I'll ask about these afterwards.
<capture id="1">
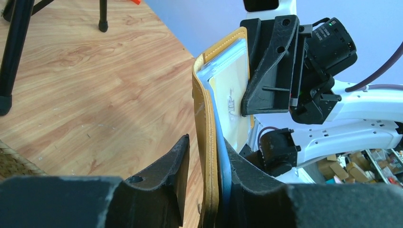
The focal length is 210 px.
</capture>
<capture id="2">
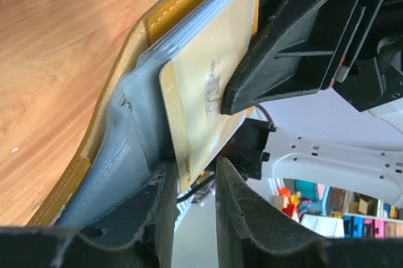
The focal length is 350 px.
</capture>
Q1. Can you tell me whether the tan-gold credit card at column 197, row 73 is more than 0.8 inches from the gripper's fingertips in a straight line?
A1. yes

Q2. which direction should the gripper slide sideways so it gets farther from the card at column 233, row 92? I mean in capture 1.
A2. left

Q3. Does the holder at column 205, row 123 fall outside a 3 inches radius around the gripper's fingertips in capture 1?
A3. no

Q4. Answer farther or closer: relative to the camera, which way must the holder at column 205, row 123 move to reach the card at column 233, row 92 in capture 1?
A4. farther

